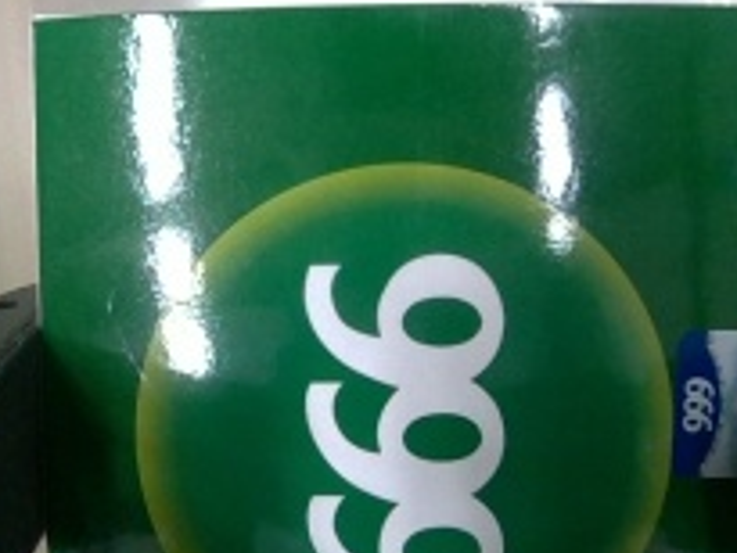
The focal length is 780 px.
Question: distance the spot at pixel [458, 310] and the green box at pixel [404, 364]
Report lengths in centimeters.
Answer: 0.8 cm

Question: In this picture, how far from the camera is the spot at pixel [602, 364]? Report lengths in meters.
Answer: 0.080 m

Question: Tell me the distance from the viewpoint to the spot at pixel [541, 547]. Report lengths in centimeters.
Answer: 8.0 cm

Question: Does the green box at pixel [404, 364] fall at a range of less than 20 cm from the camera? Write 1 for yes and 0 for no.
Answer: 1

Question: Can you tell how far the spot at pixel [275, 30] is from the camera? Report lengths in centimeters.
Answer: 7.7 cm

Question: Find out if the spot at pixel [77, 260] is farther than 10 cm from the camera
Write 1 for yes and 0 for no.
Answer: 0

